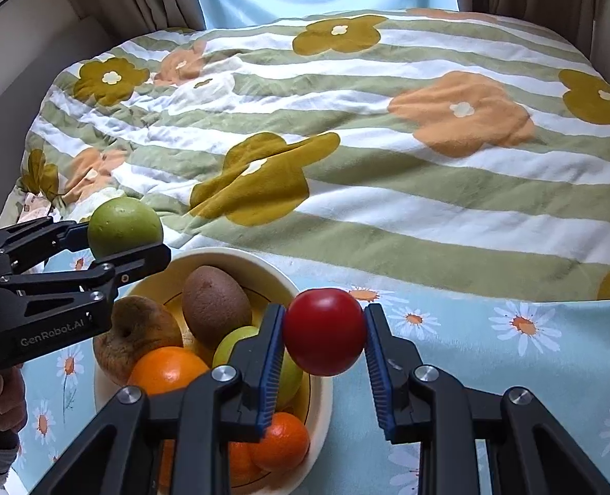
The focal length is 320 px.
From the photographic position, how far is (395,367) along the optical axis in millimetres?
82

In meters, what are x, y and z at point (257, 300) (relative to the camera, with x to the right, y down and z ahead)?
(-0.035, 0.039, 0.228)

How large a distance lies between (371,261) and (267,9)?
4.218 feet

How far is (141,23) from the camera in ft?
3.428

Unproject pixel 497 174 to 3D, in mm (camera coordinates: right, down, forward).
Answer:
(308, -115, 430)

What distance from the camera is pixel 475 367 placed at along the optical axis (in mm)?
174

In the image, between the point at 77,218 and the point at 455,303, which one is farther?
the point at 77,218

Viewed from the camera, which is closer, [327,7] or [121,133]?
[121,133]

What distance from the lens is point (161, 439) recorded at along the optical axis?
0.071m

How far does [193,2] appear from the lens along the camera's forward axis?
1.065 meters

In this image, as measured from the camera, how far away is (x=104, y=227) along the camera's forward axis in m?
0.169

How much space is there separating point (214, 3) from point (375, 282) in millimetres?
1466

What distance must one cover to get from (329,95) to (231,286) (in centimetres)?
55.4

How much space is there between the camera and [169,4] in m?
1.018

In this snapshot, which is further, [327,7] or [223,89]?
[327,7]

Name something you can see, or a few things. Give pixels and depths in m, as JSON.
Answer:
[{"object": "daisy cloth", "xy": [553, 372], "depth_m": 0.152}, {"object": "red tomato", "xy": [325, 338], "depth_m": 0.108}]

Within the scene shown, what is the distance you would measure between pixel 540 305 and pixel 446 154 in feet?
1.101

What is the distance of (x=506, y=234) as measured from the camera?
0.384 meters
